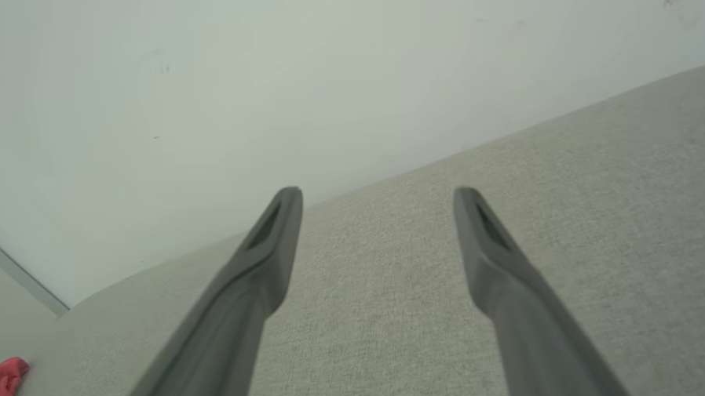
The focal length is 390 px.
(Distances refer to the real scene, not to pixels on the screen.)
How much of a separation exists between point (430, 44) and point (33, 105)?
29.37 inches

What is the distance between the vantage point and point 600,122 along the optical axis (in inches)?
14.22

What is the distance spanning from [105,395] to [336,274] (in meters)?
0.26

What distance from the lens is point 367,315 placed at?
0.30 meters

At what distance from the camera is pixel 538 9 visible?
0.52m

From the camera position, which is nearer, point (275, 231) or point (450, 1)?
point (275, 231)

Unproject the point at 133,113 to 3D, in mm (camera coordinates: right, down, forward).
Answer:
(-400, -157, 708)

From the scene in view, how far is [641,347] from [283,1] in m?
0.59

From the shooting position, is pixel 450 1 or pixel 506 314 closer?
pixel 506 314

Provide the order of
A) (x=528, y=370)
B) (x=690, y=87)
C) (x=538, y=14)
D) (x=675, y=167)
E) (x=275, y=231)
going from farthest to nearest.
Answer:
(x=538, y=14)
(x=690, y=87)
(x=675, y=167)
(x=275, y=231)
(x=528, y=370)

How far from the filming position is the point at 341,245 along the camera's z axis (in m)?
0.40

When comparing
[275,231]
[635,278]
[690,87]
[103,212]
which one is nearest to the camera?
[275,231]

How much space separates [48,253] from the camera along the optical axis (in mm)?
958

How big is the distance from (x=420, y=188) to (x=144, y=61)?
0.53m

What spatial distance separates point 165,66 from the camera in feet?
2.13

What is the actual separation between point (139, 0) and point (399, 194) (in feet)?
1.72

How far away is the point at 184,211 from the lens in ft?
2.68

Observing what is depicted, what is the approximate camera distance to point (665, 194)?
25.3 cm

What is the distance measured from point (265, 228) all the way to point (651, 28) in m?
0.66

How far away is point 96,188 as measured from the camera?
0.82 m

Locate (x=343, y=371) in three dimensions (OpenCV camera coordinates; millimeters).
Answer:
(-6, 119, 271)

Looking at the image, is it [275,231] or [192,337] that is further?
[275,231]

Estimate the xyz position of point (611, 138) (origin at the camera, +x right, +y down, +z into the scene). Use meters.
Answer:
(0.238, -0.055, 0.333)
